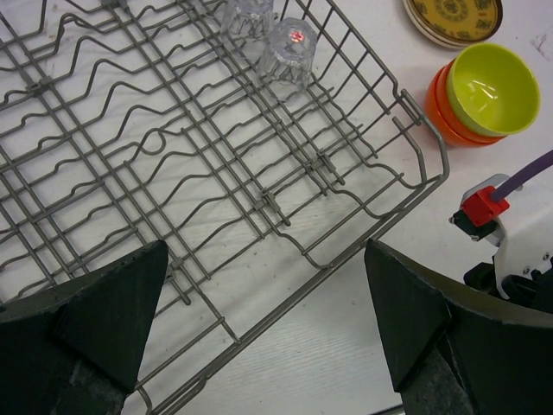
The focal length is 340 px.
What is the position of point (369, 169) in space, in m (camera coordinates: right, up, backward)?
(0.107, 0.049, -0.413)

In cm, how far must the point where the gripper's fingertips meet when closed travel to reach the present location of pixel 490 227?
16.3

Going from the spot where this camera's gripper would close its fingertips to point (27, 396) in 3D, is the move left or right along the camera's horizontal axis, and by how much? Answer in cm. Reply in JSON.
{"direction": "left", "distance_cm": 4.5}

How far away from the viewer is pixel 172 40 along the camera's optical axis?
39.1 cm

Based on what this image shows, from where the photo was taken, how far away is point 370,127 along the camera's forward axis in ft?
1.359

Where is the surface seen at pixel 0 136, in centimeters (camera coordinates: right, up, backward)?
(-27.3, 7.2, -32.3)

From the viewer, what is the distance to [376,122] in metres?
0.408

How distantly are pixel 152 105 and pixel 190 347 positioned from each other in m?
0.258

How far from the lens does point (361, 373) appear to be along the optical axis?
356 mm

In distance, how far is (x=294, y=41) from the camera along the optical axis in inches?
13.41

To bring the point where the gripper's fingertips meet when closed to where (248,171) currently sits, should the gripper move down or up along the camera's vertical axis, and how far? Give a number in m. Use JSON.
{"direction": "up", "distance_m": 0.067}

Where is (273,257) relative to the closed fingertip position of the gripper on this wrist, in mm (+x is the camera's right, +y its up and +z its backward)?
(-1, -26, -213)

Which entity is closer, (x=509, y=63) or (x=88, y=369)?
(x=88, y=369)

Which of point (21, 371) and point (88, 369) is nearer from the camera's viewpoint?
point (21, 371)

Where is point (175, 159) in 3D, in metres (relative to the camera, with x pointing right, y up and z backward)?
(-0.114, 0.054, -0.360)

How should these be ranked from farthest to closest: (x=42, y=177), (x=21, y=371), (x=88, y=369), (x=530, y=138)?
(x=530, y=138) > (x=42, y=177) > (x=88, y=369) > (x=21, y=371)

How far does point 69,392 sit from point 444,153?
0.344m

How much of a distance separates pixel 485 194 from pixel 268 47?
249 millimetres

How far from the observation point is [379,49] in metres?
0.462

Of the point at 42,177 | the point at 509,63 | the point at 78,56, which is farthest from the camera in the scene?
the point at 509,63

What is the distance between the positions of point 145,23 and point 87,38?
71mm

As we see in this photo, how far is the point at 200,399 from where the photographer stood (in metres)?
0.316

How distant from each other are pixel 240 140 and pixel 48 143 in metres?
0.193

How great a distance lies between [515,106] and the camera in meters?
0.400

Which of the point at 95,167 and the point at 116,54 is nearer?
the point at 95,167

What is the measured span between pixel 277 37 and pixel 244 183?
0.153 meters

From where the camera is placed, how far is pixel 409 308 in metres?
0.099
